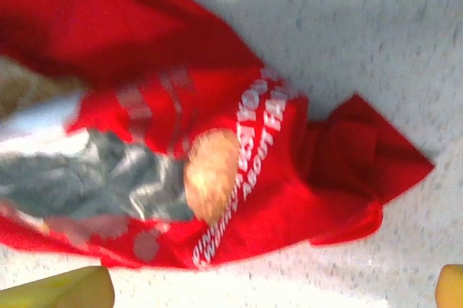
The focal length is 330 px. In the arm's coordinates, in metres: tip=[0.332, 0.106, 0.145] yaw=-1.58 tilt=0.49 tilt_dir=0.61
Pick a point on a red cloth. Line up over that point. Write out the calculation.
Red cloth: pixel (110, 31)
Where the gripper would land: (318, 219)
Offset right in the image ≈ -0.148 m
Offset up in the image ≈ 0.119 m
Image right, in the arm's axes = (cos(yaw), sin(yaw)) = (cos(-1.58), sin(-1.58)) = (-0.009, -1.000)
Image up, in the arm's axes = (-sin(yaw), cos(yaw)) = (1.000, -0.009)
Move = offset right * image right + offset up * image up = -0.148 * (-0.009, -1.000) + 0.119 * (1.000, -0.009) = (0.120, 0.147) m
New position = tip + move = (0.332, 0.106) + (0.120, 0.147) = (0.452, 0.253) m
Length of the move = sqrt(0.120^2 + 0.147^2) = 0.190 m
Lined up already (within 0.02 m)? 0.190 >= 0.02, so no
